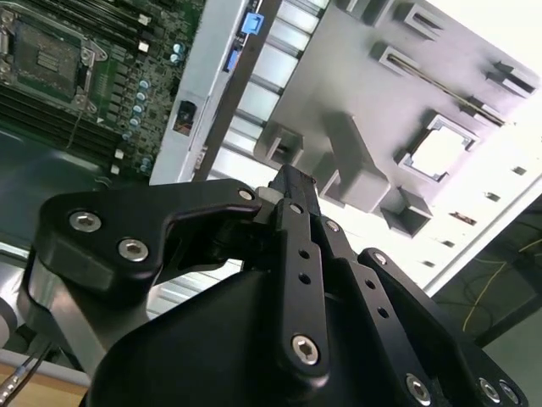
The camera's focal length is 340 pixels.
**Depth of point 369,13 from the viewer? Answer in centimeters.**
27.9 cm.

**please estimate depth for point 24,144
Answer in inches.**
13.8 in.

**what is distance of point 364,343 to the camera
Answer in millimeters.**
76 mm.

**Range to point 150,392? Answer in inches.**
2.0 in.

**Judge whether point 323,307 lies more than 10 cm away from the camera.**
No.

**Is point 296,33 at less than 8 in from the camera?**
No.

